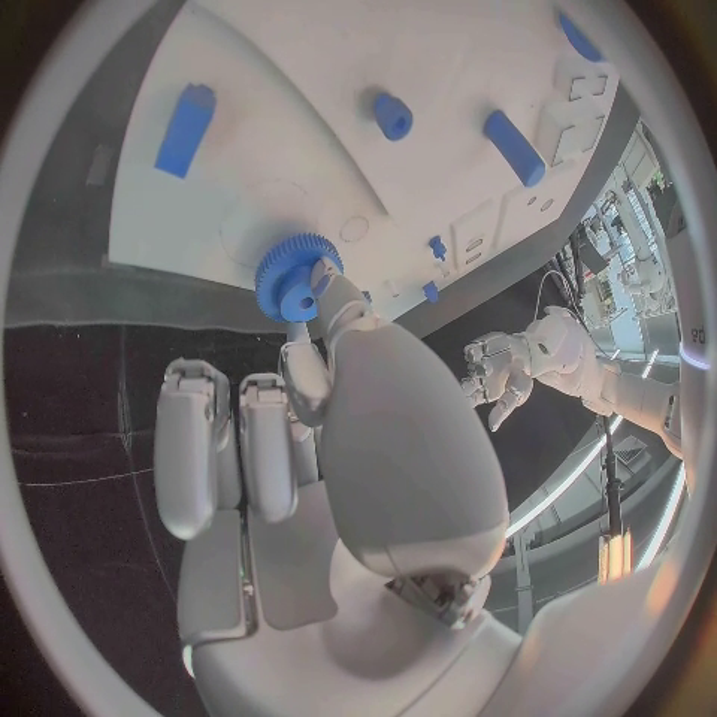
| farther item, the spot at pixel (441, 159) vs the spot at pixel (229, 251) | the spot at pixel (229, 251) |
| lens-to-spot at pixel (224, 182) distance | 2.9 in |
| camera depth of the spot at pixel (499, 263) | 12.4 in |
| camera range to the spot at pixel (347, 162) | 3.6 in |
